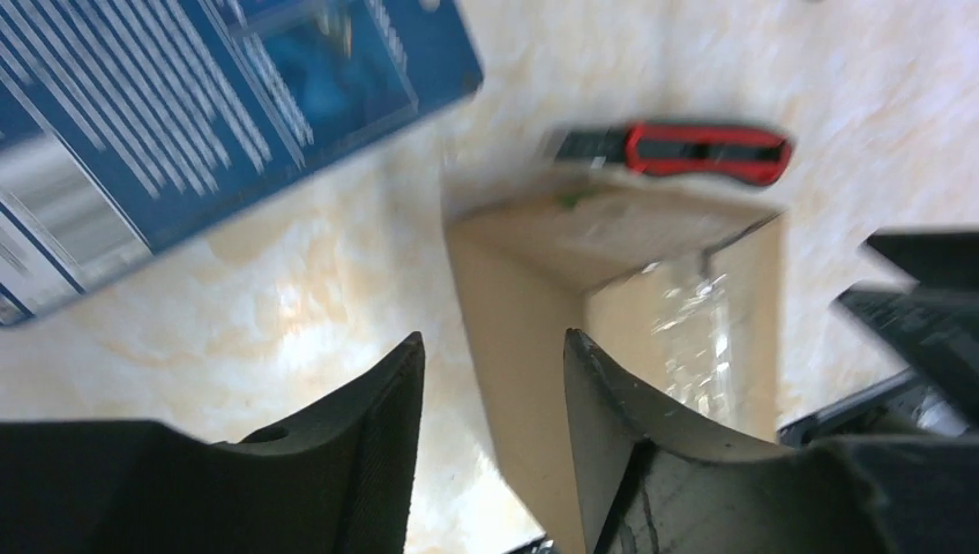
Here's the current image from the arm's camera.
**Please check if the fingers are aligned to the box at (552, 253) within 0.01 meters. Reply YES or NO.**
NO

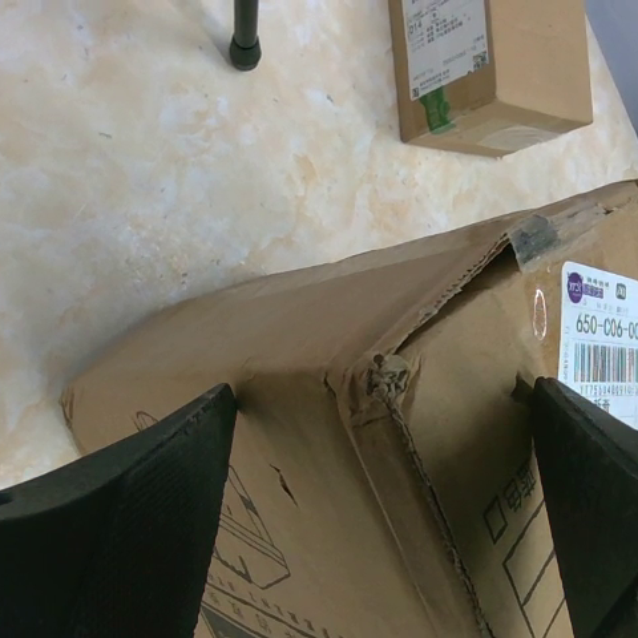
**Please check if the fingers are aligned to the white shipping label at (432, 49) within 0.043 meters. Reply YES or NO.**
NO

